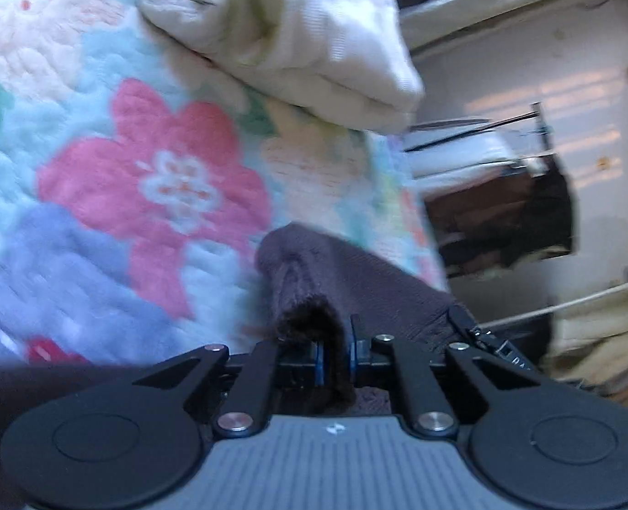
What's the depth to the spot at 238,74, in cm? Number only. 25.5
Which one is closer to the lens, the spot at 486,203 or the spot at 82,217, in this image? spot at 82,217
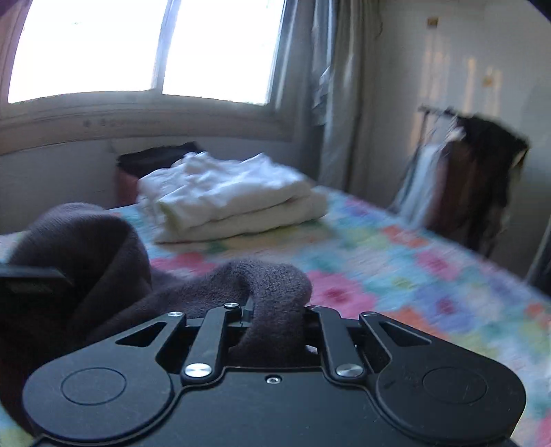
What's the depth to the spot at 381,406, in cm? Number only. 4.3
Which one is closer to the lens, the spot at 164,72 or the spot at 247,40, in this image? spot at 164,72
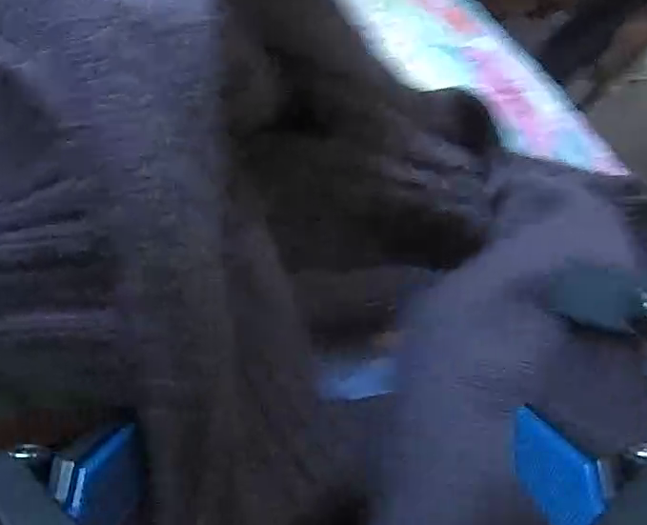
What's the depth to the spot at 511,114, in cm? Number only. 73.0
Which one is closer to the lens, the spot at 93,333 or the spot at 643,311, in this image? spot at 93,333
